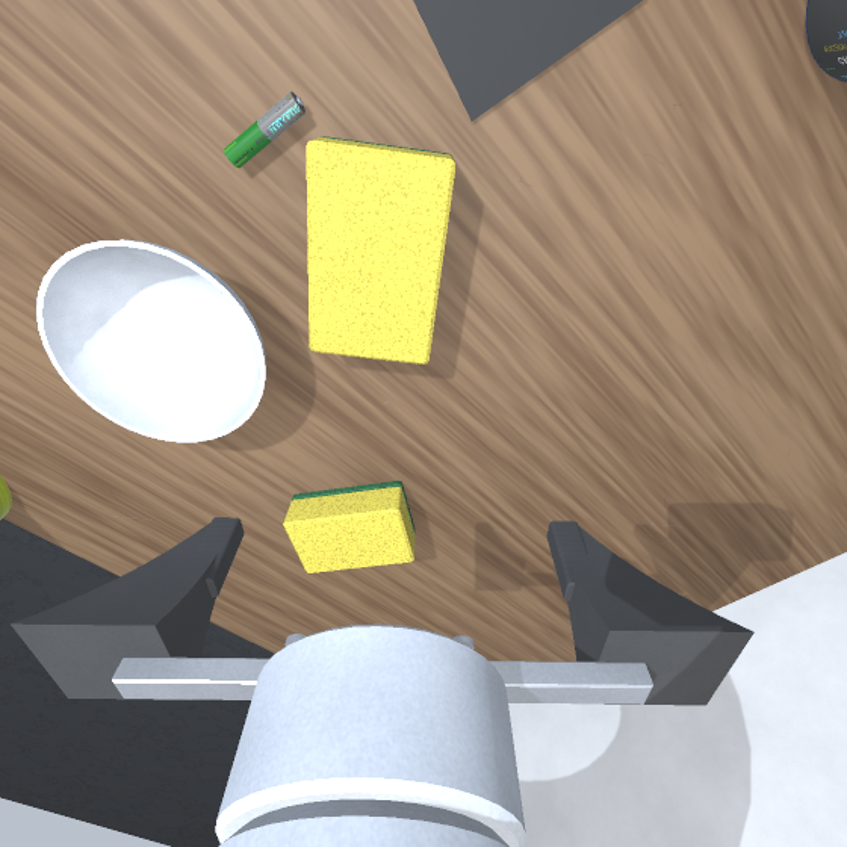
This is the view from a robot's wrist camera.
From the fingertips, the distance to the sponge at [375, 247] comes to 0.150 m.
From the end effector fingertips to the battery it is 0.200 m.
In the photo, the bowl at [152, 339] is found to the left of the gripper.
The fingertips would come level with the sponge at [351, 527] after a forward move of 0.138 m.
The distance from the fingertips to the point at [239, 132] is 0.214 m.
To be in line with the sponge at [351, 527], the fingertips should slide 0.044 m left.
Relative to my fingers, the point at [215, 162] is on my left.
